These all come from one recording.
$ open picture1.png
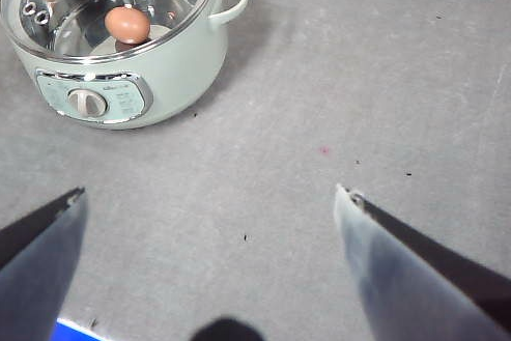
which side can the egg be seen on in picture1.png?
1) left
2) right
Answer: 1
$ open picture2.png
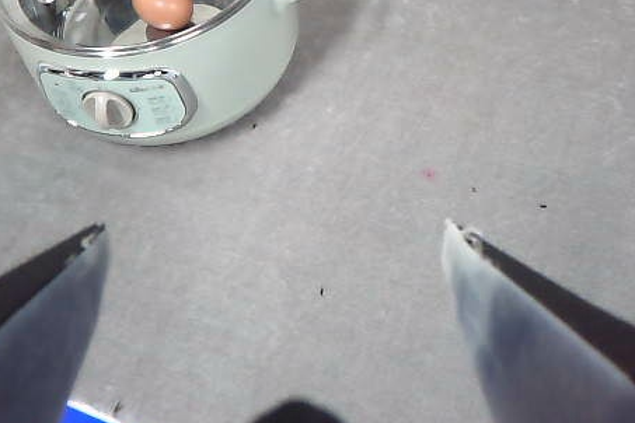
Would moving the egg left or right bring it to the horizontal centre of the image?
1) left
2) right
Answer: 2
